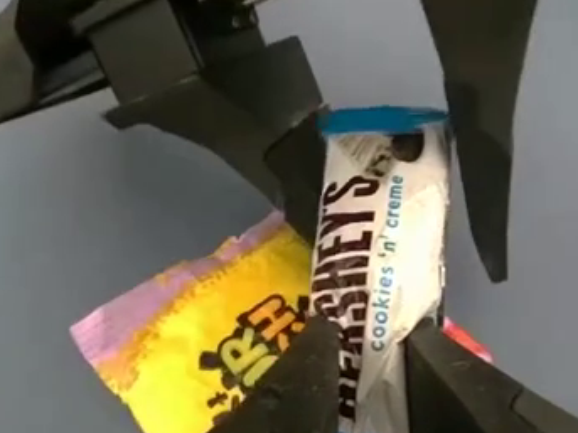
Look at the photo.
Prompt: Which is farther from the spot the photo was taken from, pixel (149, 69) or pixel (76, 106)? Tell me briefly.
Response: In this photo, of pixel (149, 69) and pixel (76, 106), the more distant one is pixel (76, 106).

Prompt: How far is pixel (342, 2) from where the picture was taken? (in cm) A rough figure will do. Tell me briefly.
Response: Along the camera's viewing axis, pixel (342, 2) is 21 centimetres out.

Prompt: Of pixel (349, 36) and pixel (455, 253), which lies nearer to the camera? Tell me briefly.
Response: Between pixel (349, 36) and pixel (455, 253), the lens is nearest to pixel (455, 253).

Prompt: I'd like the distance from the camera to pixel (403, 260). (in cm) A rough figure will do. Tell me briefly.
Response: Along the camera's viewing axis, pixel (403, 260) is 10 centimetres out.

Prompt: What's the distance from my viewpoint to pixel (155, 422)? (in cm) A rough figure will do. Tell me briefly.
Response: From where the picture was taken, pixel (155, 422) is about 12 centimetres away.

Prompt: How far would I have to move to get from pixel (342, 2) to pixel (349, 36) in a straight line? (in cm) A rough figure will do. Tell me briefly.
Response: The distance of pixel (342, 2) from pixel (349, 36) is about 2 centimetres.

